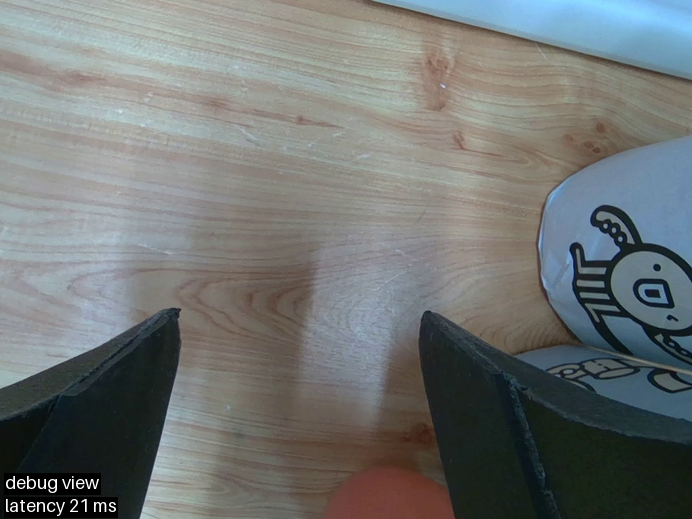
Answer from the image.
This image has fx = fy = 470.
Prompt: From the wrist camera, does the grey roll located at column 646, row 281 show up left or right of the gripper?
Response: right

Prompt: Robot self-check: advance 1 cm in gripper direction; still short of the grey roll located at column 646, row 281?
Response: yes

